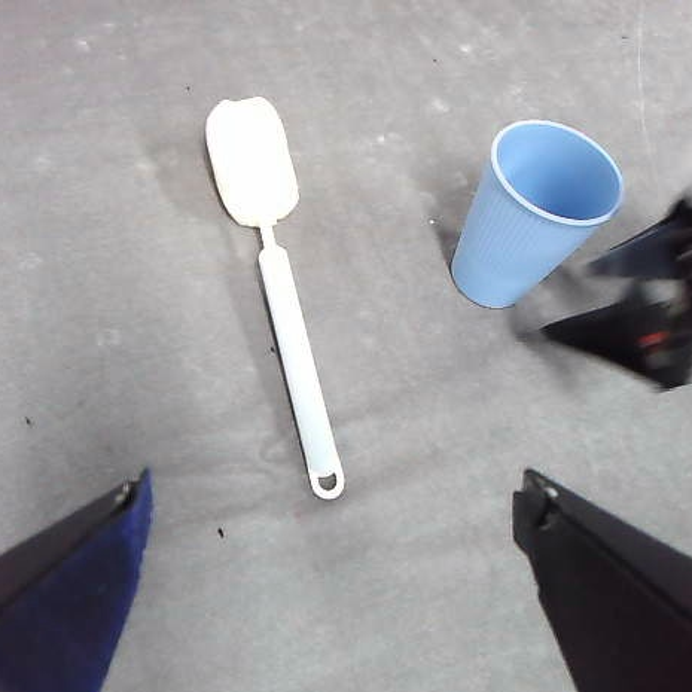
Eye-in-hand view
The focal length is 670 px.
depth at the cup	17 inches
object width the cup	3 inches
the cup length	5 inches
